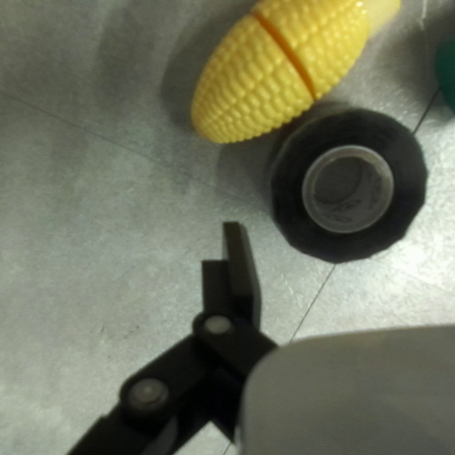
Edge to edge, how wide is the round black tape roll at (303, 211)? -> approx. 5.3 cm
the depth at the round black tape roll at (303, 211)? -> approx. 16.3 cm
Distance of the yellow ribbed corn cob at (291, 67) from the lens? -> approx. 14.2 cm
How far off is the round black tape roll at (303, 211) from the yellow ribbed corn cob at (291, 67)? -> approx. 5.0 cm
